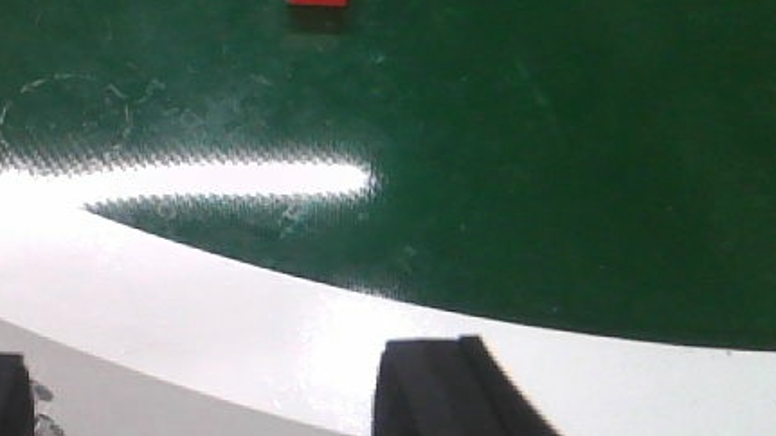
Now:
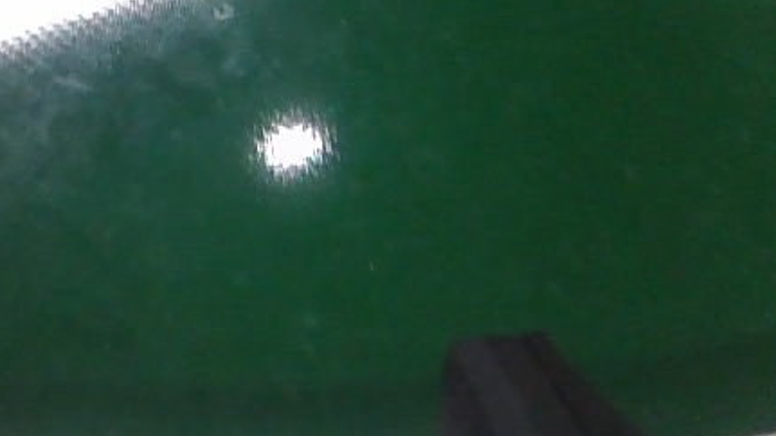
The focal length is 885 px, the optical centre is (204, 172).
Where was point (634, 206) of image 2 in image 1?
[669, 229]
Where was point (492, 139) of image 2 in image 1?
[565, 168]
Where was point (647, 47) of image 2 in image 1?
[691, 134]
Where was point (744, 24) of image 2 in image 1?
[768, 133]
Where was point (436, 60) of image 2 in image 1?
[530, 113]
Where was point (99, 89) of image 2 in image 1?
[280, 86]
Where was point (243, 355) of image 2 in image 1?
[356, 263]
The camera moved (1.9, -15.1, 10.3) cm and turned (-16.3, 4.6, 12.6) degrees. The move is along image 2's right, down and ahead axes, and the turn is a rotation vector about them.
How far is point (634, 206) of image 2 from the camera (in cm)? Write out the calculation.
Match in image 1: (669, 229)
Lens distortion: small
Without the rotation = (669, 229) rotated by (16.3, -4.6, -12.6) degrees = (571, -118)
Shift in y = -118 − 206 = -324 px
Pixels from centre = -118 − 172 = -290 px
Depth = (focal length × move down − pixels from centre × move ahead) / shift = (885 × (-15.1) − (-290) × 10.3) / (-324) = (-13363.5 − (-2987)) / (-324) = -10376.5 / (-324) = 32.0 cm
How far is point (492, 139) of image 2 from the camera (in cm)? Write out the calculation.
Match in image 1: (565, 168)
Lens distortion: small
Without the rotation = (565, 168) rotated by (16.3, -4.6, -12.6) degrees = (464, -160)
Shift in y = -160 − 139 = -299 px
Pixels from centre = -160 − 172 = -332 px
Depth = (focal length × move down − pixels from centre × move ahead) / shift = (885 × (-15.1) − (-332) × 10.3) / (-299) = (-13363.5 − (-3419.6)) / (-299) = -9943.9 / (-299) = 33.3 cm
